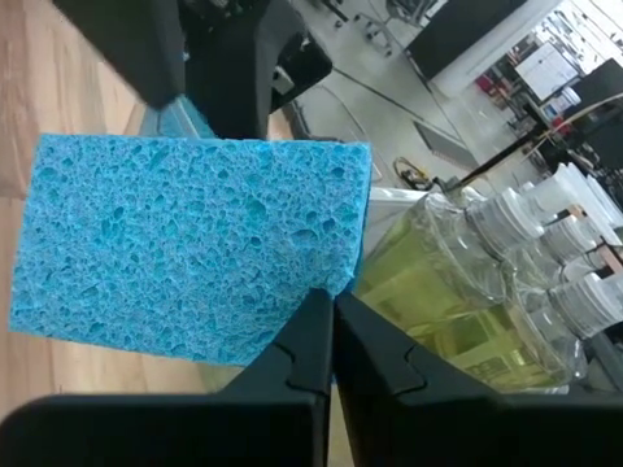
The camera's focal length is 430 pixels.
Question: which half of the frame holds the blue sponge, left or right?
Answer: left

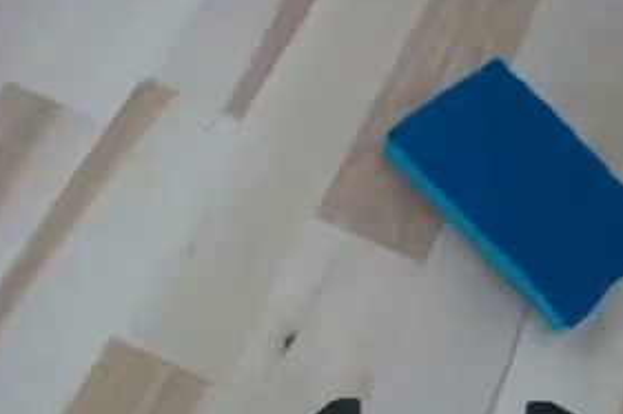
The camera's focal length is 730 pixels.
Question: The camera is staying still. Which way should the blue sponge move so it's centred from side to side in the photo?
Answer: left

